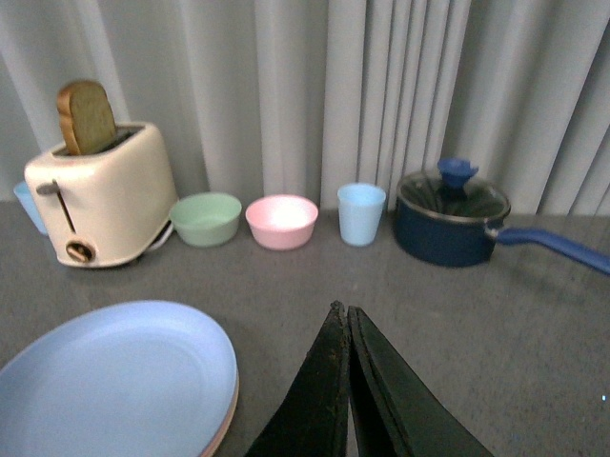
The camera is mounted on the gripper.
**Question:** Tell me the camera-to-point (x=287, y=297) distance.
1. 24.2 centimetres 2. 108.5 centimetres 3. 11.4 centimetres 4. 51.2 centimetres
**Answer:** 4

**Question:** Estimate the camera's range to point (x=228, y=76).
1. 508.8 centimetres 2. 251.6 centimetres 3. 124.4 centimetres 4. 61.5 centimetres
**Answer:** 4

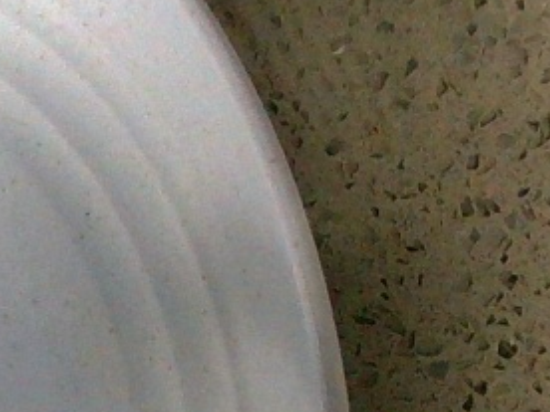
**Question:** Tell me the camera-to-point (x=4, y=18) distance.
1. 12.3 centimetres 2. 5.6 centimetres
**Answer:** 1

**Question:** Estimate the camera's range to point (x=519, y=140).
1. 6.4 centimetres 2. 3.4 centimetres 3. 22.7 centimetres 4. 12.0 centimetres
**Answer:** 4

